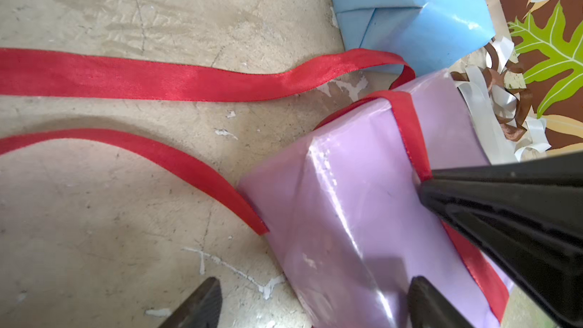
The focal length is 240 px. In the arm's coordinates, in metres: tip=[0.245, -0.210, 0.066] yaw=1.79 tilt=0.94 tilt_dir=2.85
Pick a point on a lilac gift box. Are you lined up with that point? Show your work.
Lilac gift box: at (354, 237)
Spot straight below the gripper: (264, 275)
Gap right in the image ≈ 0.003 m
Gap up in the image ≈ 0.019 m
Image right, in the arm's axes = (cos(yaw), sin(yaw)) = (cos(1.79), sin(1.79)) = (-0.217, 0.976)
Image up, in the arm's axes = (-sin(yaw), cos(yaw)) = (-0.976, -0.217)
Move = gap right * image right + gap up * image up = 0.003 * (-0.217, 0.976) + 0.019 * (-0.976, -0.217) = (-0.019, -0.001) m
Target = tip + move = (0.245, -0.210) + (-0.019, -0.001) = (0.226, -0.211) m
Distance to move = sqrt((-0.019)^2 + (-0.001)^2) = 0.019 m
Lined up (within 0.02 m)? 0.019 < 0.02, so yes
